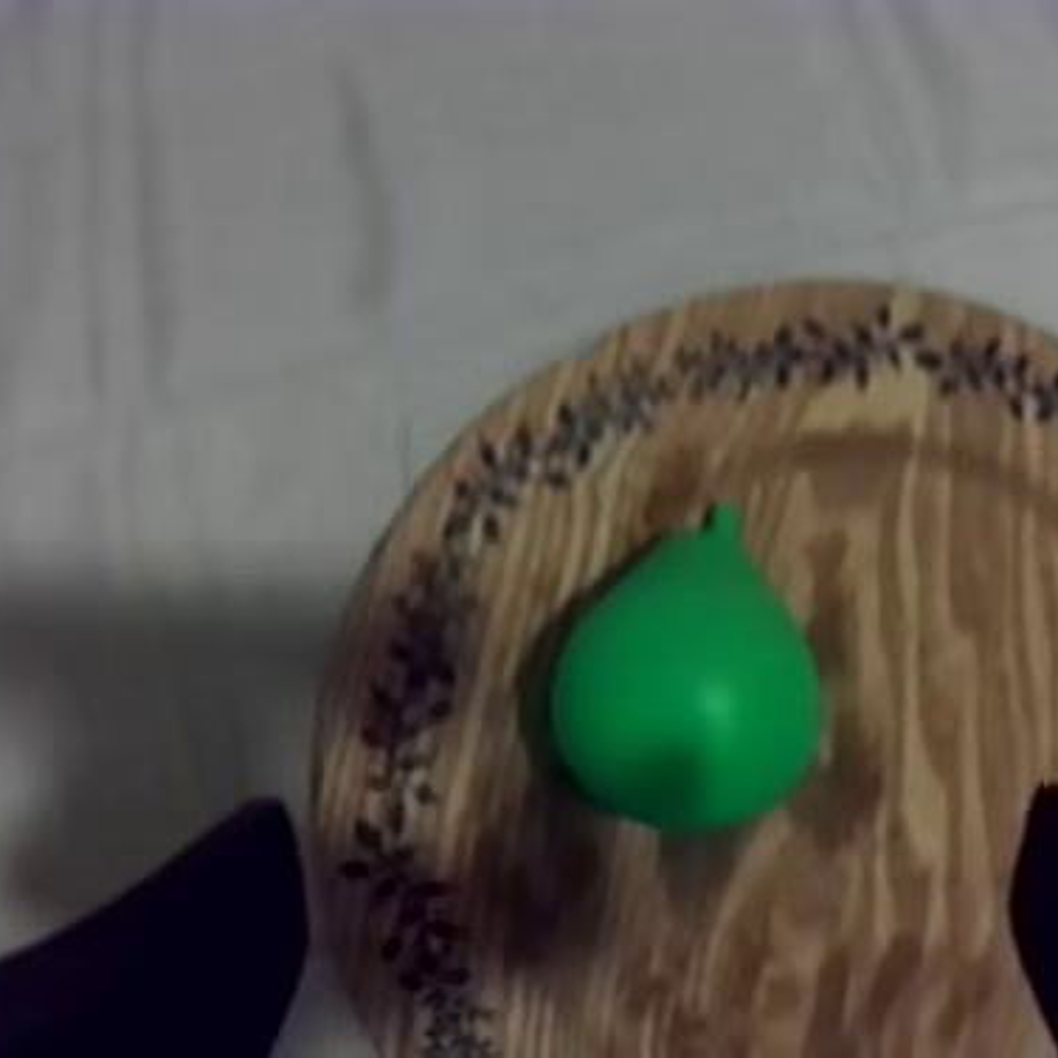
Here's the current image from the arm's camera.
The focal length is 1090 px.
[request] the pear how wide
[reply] around 3.0 in
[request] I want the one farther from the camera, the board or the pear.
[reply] the board
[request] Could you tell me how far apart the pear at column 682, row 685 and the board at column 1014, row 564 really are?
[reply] around 5.1 in
